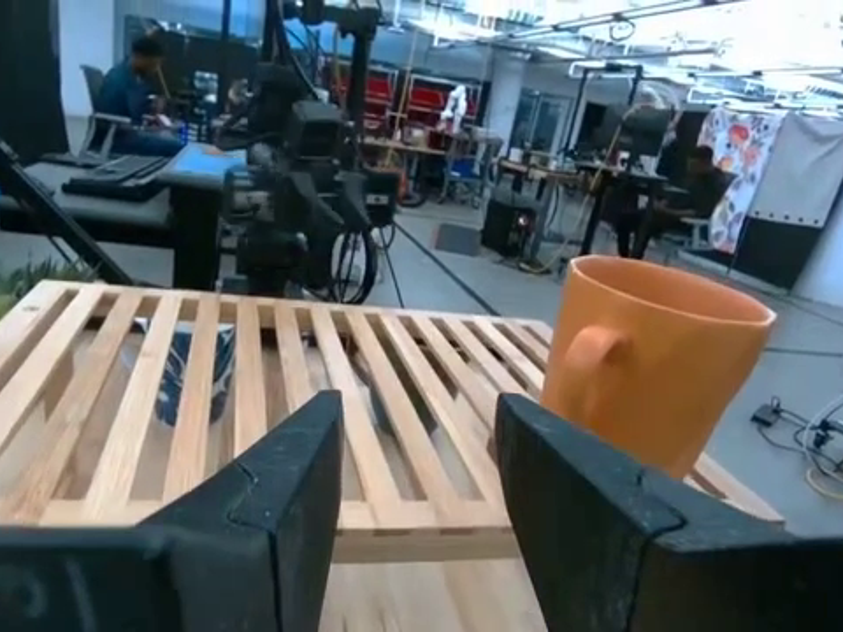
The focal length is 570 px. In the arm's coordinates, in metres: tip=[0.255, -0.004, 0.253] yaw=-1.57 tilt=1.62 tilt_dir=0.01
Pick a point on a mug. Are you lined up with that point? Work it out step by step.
Mug: pixel (662, 334)
Going straight down, the gripper lands: below the image
Gap right in the image ≈ 0.114 m
Gap up in the image ≈ 0.125 m
Image right, in the arm's axes = (cos(yaw), sin(yaw)) = (cos(-1.57), sin(-1.57)) = (0.001, -1.000)
Image up, in the arm's axes = (-sin(yaw), cos(yaw)) = (1.000, 0.001)
Move = gap right × image right + gap up × image up = 0.114 × (0.001, -1.000) + 0.125 × (1.000, 0.001) = (0.125, -0.114) m
Goal = tip + move = (0.255, -0.004) + (0.125, -0.114) = (0.380, -0.118) m
Distance to move = √(0.125² + (-0.114)²) = 0.169 m
Lined up (within 0.02 m)? 0.169 ≥ 0.02, so no
